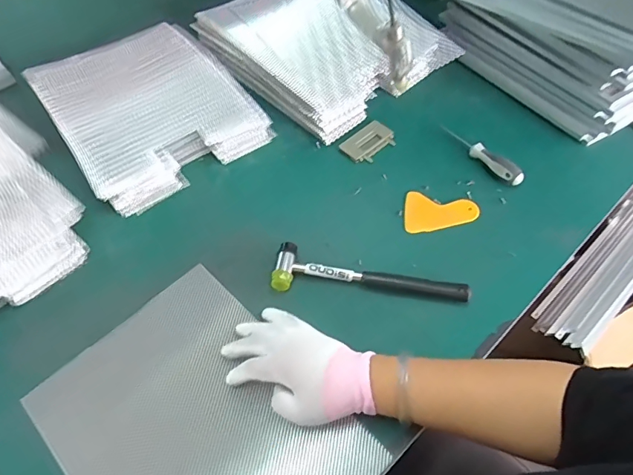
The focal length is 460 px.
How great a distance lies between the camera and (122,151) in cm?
65.2

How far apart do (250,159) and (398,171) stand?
0.23 m

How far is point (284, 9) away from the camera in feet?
2.63

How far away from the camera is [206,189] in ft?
2.28

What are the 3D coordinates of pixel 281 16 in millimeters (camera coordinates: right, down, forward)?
(-60, -378, 789)

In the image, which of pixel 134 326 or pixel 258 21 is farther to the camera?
pixel 258 21

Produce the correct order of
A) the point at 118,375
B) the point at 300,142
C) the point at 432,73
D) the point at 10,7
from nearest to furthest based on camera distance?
the point at 118,375 → the point at 300,142 → the point at 432,73 → the point at 10,7

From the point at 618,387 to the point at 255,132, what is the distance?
1.810ft

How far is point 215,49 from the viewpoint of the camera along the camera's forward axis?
794mm

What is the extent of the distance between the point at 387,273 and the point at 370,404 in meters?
0.18

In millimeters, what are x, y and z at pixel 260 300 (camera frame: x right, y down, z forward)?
(-72, 80, 589)

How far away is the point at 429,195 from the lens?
67.4 centimetres

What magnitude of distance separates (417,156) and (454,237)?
15.4 cm

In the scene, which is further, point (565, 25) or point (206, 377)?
point (565, 25)

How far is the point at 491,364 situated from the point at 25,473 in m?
0.51

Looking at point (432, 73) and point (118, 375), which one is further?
point (432, 73)

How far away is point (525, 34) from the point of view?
0.71 meters

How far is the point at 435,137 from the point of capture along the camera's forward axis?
2.420 ft

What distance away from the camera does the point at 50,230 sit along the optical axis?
1.913 feet

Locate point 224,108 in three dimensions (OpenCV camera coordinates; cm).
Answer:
(-14.0, -19.5, 69.8)

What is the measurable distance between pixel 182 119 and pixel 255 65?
0.15m

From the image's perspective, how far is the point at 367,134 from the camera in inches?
28.53

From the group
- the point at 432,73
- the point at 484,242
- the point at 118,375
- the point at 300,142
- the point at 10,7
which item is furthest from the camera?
the point at 10,7
